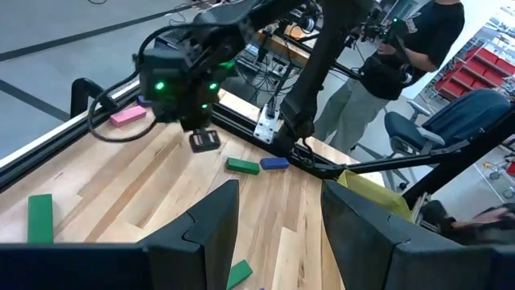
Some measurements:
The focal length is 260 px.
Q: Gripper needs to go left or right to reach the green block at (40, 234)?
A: Left
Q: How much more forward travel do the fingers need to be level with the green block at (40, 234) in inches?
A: 6.6in
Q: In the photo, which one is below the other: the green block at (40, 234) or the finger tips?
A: The green block at (40, 234)
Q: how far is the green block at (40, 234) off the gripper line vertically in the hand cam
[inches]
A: 6.2in down
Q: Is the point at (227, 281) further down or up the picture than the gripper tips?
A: Down
